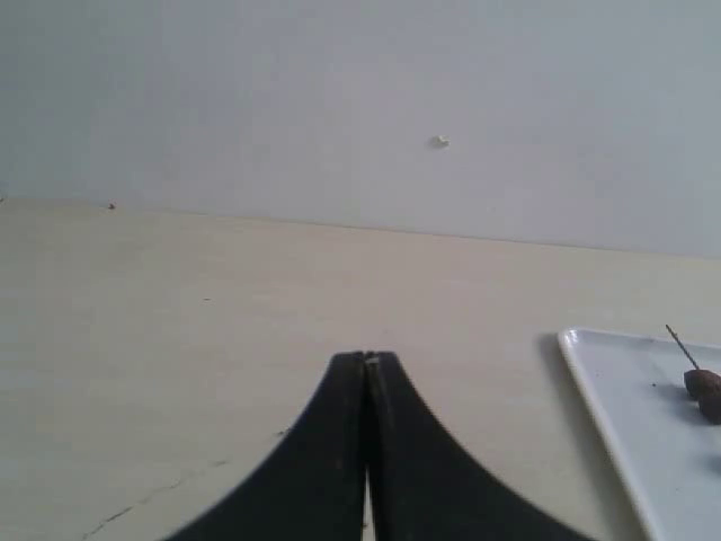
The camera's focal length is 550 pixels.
Prompt: Give a pixel on the tray, and its distance along the optical axis in inches. If something is missing from the image, reply "N/A".
Response: (614, 411), 17.5 inches

Prompt: I'd like the distance from the camera to the surface at (77, 130). (Unit: inches)
Response: 25.2

Prompt: Please tell me the depth of the surface at (616, 222) as seen from the camera. (Unit: inches)
Response: 29.1

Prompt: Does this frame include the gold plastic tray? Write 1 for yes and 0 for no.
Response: 0

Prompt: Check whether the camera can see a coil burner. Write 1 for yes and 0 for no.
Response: 0

